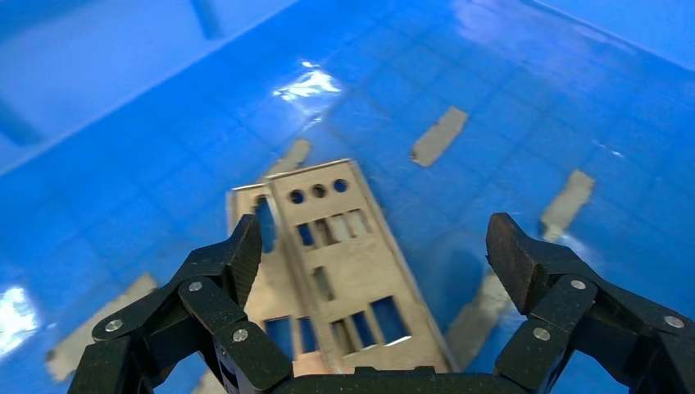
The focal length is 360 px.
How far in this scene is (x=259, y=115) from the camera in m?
0.252

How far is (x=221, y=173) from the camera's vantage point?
229mm

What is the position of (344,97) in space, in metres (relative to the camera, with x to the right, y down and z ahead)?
(-0.003, -0.077, 0.263)

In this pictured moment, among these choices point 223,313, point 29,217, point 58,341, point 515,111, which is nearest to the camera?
point 223,313

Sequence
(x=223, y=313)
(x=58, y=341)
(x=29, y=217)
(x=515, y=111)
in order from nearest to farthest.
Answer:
(x=223, y=313), (x=58, y=341), (x=29, y=217), (x=515, y=111)

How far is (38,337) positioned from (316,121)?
7.83 inches

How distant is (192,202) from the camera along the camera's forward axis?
0.219 m

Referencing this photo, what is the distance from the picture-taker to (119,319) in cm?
9.4

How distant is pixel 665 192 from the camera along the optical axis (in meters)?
0.224

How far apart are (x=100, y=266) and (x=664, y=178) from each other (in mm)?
350

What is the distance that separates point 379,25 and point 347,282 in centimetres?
22.1

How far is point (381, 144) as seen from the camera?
243mm

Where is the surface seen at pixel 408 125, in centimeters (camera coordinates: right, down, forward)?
(4.2, -5.3, 25.1)

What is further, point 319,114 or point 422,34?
point 422,34

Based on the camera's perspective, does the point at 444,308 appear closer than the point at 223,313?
No

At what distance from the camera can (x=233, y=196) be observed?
216mm

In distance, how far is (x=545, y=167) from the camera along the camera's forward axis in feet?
0.765

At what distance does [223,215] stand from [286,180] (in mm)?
43

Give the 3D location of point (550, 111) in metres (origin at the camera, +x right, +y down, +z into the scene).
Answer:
(0.146, -0.065, 0.255)

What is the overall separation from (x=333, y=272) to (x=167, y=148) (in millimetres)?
143

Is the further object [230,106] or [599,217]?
[230,106]

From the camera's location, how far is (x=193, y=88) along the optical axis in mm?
264

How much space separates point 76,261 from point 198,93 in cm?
13.6
